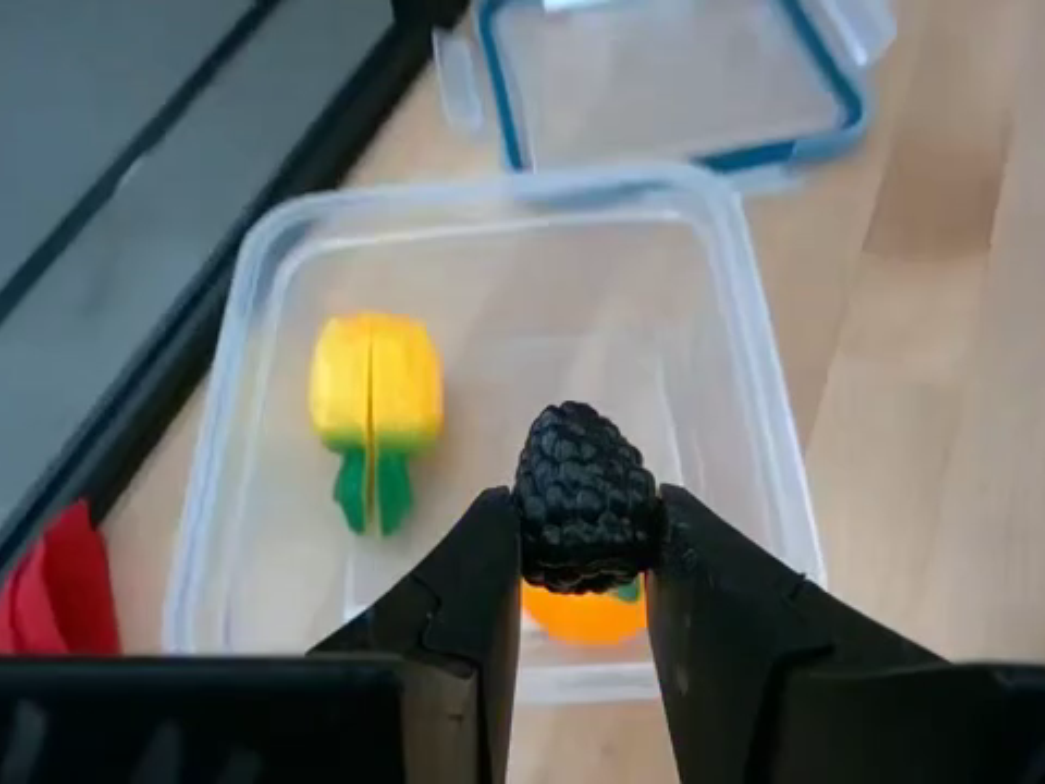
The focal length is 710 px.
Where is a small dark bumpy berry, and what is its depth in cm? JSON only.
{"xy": [584, 482], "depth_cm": 9.7}
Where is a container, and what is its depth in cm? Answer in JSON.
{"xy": [573, 275], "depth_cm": 30.5}
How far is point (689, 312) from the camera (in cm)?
29.0
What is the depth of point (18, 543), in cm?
25.5
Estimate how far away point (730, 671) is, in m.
0.069
